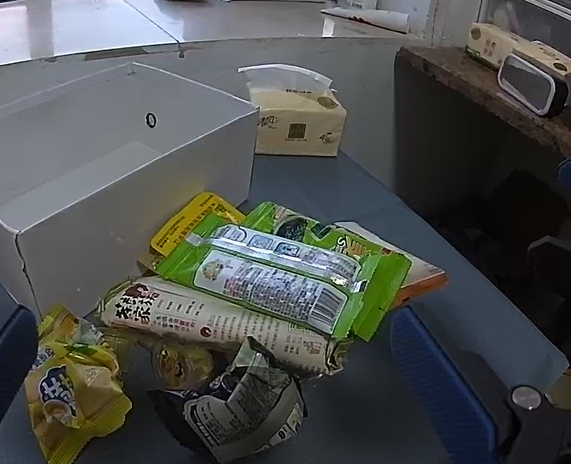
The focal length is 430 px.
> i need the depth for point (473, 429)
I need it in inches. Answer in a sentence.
The depth is 2.9 in.
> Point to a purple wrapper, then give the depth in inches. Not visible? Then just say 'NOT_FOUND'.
NOT_FOUND
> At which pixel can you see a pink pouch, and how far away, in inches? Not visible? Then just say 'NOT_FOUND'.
NOT_FOUND
